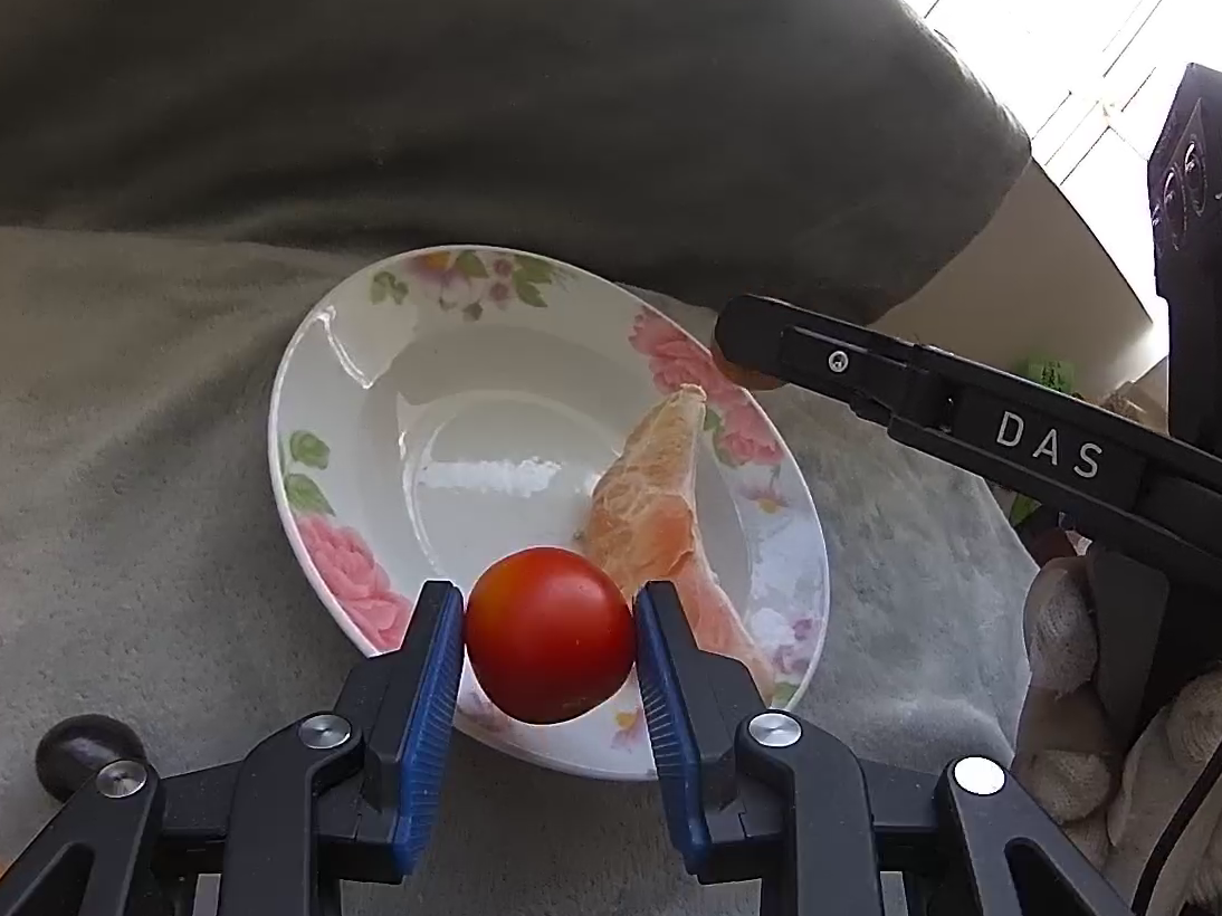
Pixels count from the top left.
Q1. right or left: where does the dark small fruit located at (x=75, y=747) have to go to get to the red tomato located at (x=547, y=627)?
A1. right

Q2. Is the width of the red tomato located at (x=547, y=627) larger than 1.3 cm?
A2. Yep

